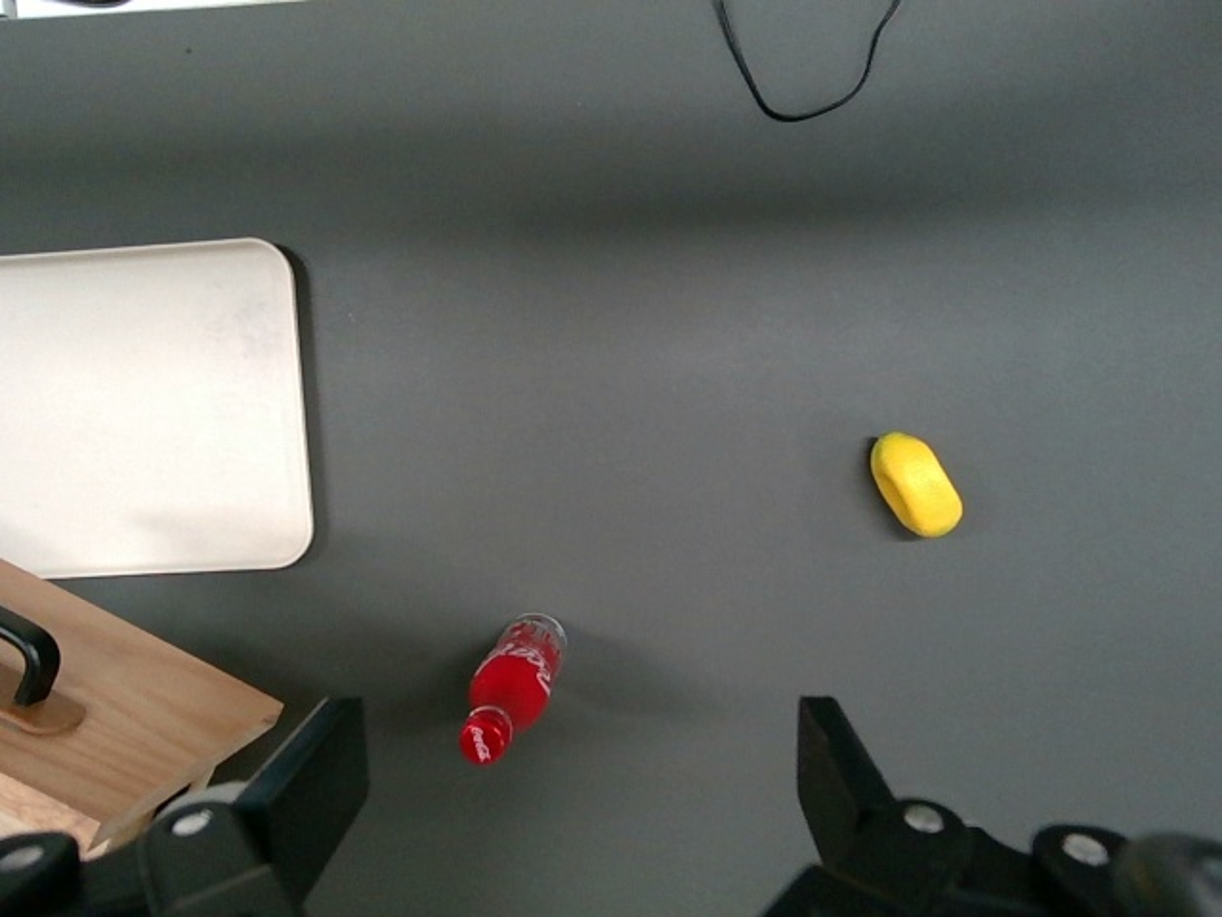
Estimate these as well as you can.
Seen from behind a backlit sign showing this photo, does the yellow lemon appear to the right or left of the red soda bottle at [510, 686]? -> left
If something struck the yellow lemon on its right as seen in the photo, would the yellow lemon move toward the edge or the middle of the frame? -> the middle
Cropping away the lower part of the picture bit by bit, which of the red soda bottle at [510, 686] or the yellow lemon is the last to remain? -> the yellow lemon
